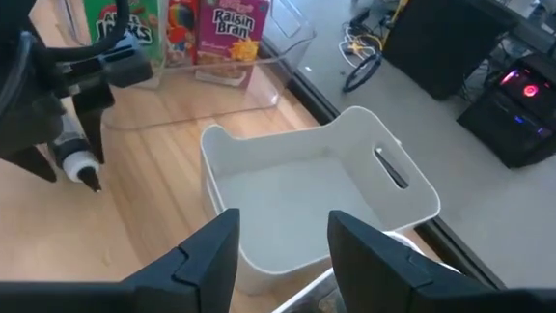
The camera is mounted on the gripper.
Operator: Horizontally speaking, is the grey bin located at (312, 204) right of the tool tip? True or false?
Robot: true
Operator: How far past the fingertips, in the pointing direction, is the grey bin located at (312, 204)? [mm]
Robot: 210
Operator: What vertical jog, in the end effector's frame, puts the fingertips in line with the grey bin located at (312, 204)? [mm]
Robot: down by 102
